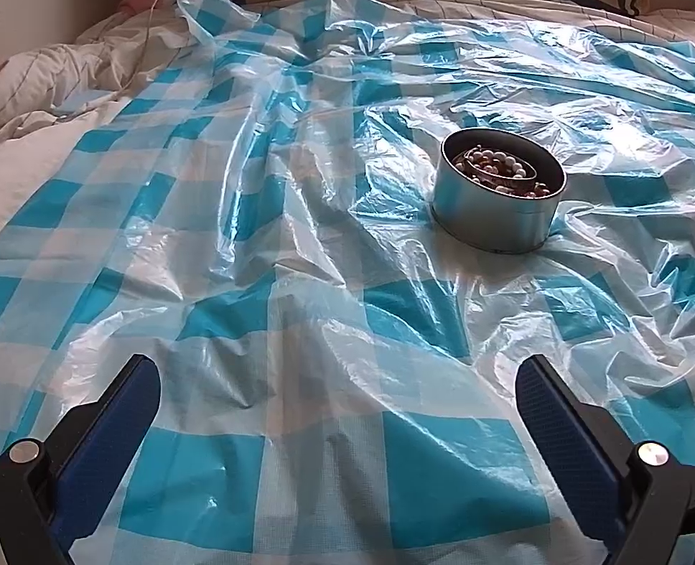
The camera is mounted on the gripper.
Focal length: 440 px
Please report the distance between the lens and the point at (561, 397). In mm, please.
Approximately 90 mm.
Please report the distance between the lens and the point at (482, 166). In mm, please.
Approximately 316 mm.
Please report the distance between the lens and the point at (328, 551). In mm, please.
Approximately 143 mm.
Please report the distance between the lens and the point at (184, 280). In mm, please.
Approximately 285 mm.
Please report the distance between the lens and the point at (231, 477). In mm, please.
Approximately 172 mm.
Please report the distance between the lens and the point at (123, 283). In mm, please.
Approximately 263 mm.
